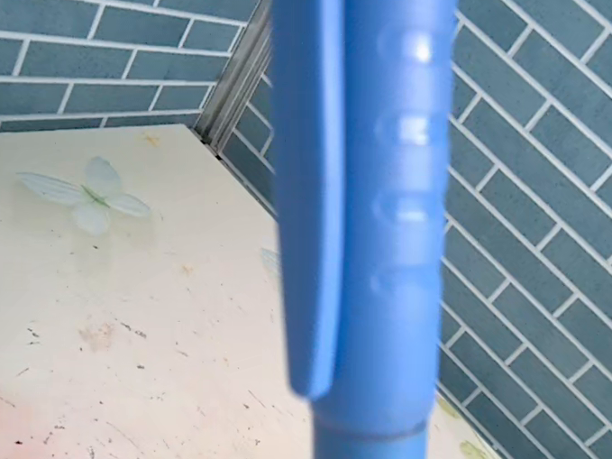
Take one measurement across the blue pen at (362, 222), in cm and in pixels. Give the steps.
Real size ≈ 1.5 cm
Opposite edges: (278, 219), (442, 226)
Size in the image = sqrt((442 - 278)^2 + (226 - 219)^2) = 164 px
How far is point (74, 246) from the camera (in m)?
0.508
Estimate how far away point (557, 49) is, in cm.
62.3
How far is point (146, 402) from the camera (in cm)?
44.8
